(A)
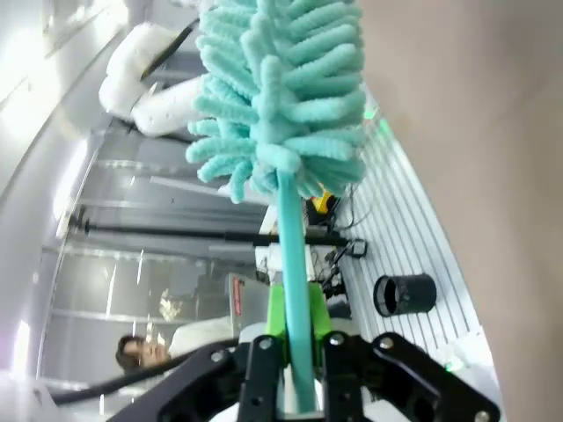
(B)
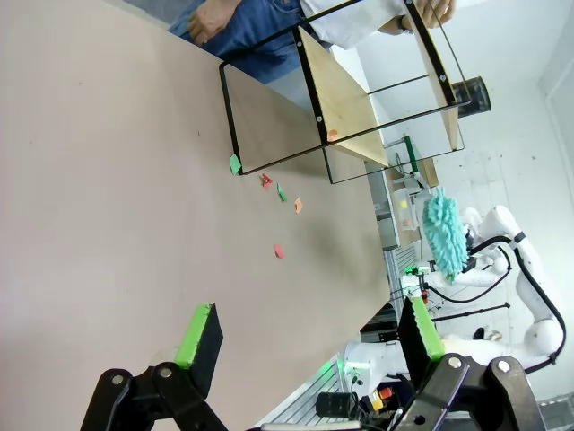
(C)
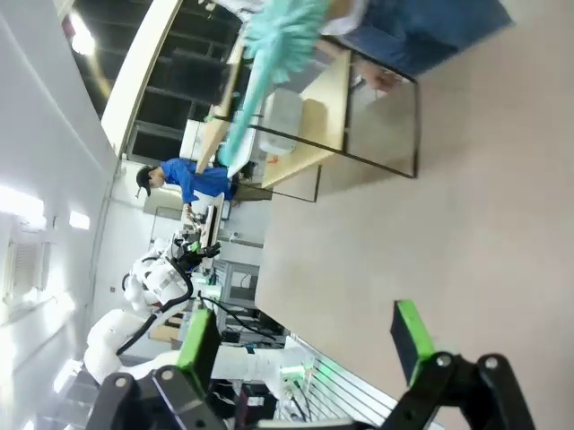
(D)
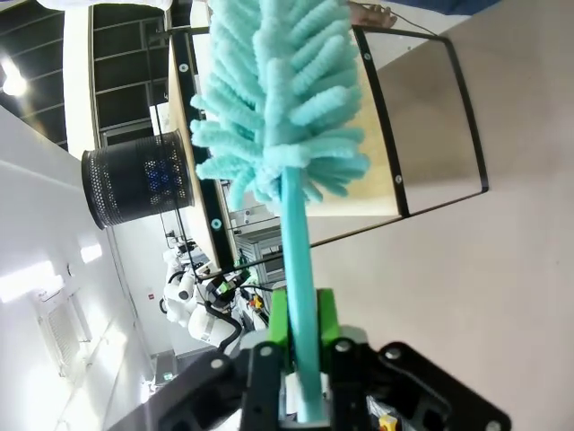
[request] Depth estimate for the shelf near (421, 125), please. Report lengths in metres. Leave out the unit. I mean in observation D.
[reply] 0.443
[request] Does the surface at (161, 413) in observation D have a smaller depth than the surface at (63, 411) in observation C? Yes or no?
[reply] Yes.
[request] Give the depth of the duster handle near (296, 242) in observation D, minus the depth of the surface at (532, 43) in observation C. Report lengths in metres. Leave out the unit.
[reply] -0.178
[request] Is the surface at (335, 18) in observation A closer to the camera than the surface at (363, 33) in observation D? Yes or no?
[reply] Yes.
